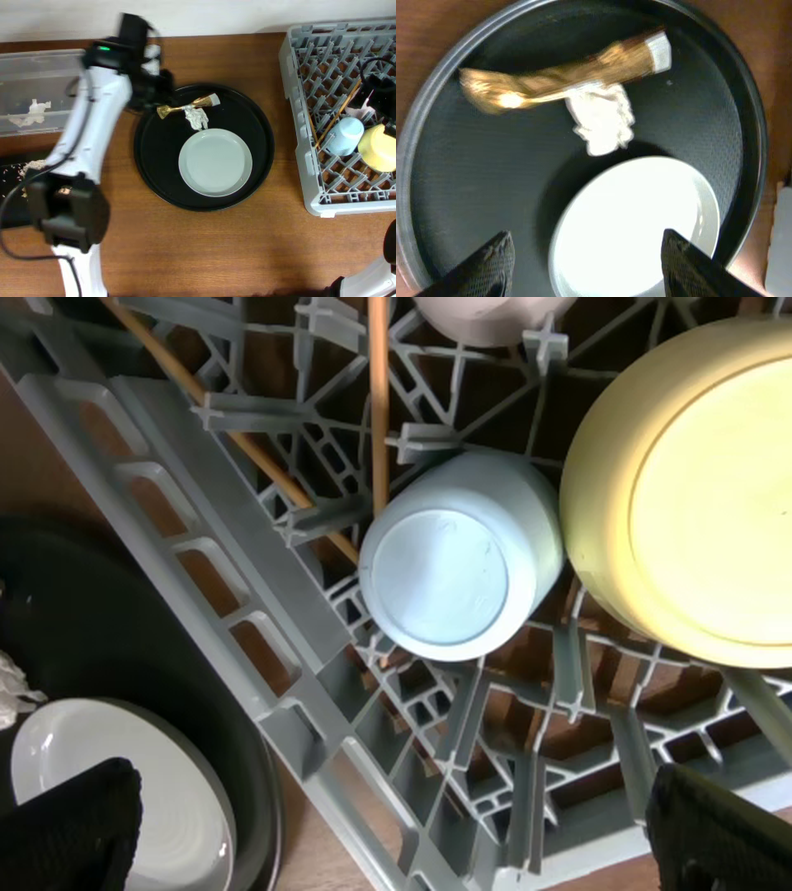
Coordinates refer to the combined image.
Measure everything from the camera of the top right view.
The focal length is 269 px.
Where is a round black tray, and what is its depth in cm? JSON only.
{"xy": [449, 166], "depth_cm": 20.9}
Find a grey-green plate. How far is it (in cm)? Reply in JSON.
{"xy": [630, 223], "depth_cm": 27.3}
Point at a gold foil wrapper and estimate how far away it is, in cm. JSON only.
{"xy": [564, 74], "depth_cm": 20.6}
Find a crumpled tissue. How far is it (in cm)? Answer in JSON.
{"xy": [601, 124], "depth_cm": 21.7}
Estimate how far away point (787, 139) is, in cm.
32.7
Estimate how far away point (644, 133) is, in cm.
25.9
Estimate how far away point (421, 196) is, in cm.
20.5
